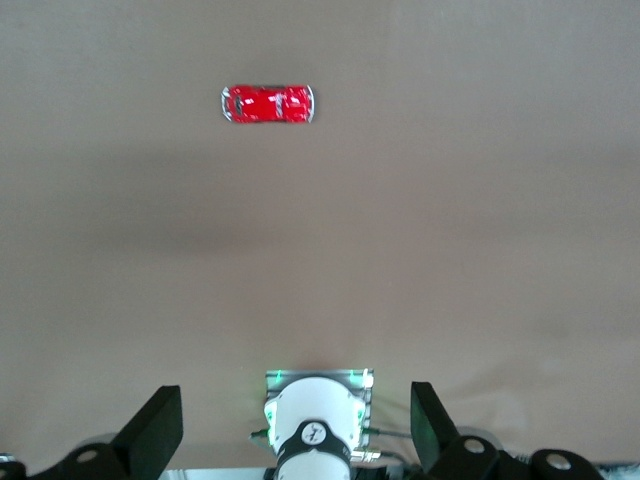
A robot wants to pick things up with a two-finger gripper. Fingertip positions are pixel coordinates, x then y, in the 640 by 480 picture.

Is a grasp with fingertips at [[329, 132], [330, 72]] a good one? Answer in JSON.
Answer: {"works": false, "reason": "misses"}

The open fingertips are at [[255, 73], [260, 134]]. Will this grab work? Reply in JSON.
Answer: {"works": true}

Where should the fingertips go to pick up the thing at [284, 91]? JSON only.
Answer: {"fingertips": [[261, 66], [275, 138]]}

